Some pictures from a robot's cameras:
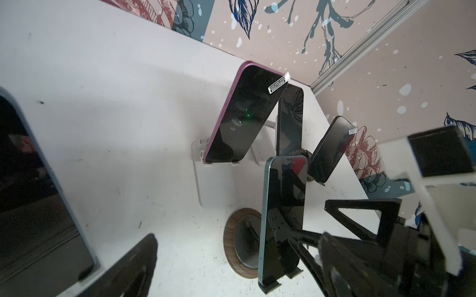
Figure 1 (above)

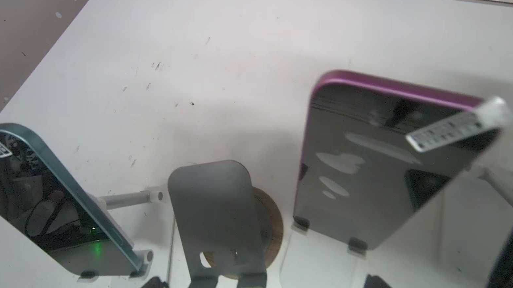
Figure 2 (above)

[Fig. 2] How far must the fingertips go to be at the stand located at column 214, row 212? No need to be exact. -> 9 centimeters.
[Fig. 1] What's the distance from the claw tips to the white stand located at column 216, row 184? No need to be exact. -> 19 centimeters.
